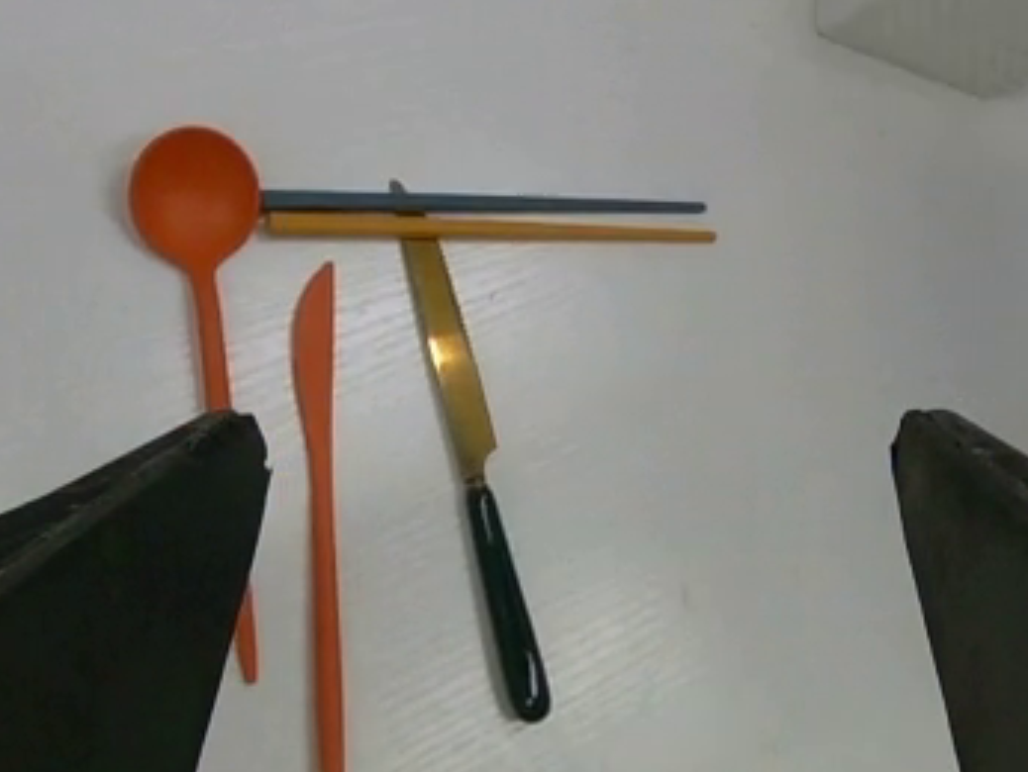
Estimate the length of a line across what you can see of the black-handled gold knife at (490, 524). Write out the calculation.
Real size ≈ 17.2 cm
Edges: (424, 242), (537, 719)
Size in the image = sqrt((537 - 424)^2 + (719 - 242)^2) = 490 px
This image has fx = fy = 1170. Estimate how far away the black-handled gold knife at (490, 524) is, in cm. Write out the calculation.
Distance = focal length * real size / size in the image = 1170 * 17.2 / 490 = 41.1 cm
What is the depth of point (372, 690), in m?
0.38
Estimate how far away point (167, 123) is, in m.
0.39
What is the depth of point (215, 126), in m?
0.40
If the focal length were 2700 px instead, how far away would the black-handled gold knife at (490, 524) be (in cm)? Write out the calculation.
Distance = focal length * real size / size in the image = 2700 * 17.2 / 490 = 94.8 cm
